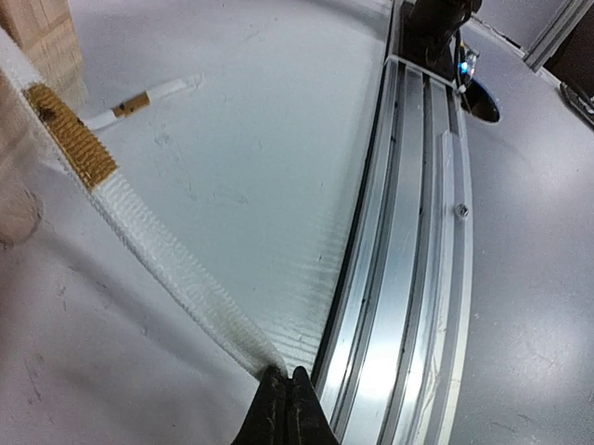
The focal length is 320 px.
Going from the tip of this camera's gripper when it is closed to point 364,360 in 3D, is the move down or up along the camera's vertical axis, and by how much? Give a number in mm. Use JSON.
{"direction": "down", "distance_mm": 24}

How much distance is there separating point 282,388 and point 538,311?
23.3 cm

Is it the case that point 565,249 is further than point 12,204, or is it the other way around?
point 565,249

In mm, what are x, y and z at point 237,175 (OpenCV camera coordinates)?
(-34, -28, 206)

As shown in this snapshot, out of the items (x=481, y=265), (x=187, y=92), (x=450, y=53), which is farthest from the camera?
(x=450, y=53)

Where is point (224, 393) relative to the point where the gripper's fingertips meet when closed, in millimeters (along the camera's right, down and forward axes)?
(-33, 38, 52)

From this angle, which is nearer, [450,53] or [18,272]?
[18,272]

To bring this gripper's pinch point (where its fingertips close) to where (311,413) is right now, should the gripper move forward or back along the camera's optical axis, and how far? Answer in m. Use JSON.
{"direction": "back", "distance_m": 0.027}

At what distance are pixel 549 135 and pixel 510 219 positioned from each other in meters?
0.229

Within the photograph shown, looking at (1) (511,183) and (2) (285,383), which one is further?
(1) (511,183)

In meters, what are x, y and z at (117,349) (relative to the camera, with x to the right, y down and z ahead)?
(-0.091, 0.070, 0.142)

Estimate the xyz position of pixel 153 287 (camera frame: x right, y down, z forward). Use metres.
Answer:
(-0.075, 0.039, 0.162)

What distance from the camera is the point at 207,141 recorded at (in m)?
0.214

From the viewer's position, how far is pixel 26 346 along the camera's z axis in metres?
0.127

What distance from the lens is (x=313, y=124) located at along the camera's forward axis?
0.241 m

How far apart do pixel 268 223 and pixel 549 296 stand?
0.244m

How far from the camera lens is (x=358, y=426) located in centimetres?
13.9

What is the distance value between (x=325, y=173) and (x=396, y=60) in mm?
184

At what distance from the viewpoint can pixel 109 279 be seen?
0.519ft

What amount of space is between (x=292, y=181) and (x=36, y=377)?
0.204 meters

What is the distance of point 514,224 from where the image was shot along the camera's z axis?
0.743 ft

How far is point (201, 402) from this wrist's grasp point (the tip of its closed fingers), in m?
0.077

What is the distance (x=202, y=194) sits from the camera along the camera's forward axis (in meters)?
0.195

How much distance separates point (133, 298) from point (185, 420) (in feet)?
0.234

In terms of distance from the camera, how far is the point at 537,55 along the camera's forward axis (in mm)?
416

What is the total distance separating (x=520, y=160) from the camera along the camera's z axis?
27.3cm

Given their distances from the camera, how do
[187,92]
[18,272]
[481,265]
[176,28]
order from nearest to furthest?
[18,272] < [481,265] < [187,92] < [176,28]
